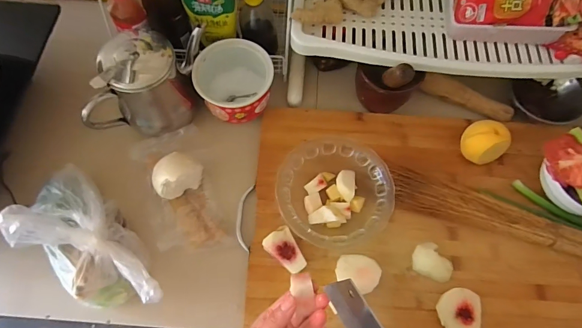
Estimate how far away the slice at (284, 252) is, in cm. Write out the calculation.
Edges: (272, 231), (297, 273)
Real size: about 6.9 cm
Size in pixels = sqrt((297 - 272)^2 + (273 - 231)^2) = 49 px
Focal length: about 360 px
Depth = focal length * real size / size in pixels = 360 * 6.9 / 49 = 50.7 cm
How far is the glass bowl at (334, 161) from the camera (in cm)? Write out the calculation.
Edges: (275, 192), (395, 192)
Real size: about 17.6 cm
Size in pixels = 395 - 275 = 120 px
Depth = focal length * real size / size in pixels = 360 * 17.6 / 120 = 52.8 cm
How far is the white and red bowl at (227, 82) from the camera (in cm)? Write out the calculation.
Edges: (233, 38), (233, 123)
Real size: about 13.8 cm
Size in pixels = 123 - 38 = 85 px
Depth = focal length * real size / size in pixels = 360 * 13.8 / 85 = 58.4 cm
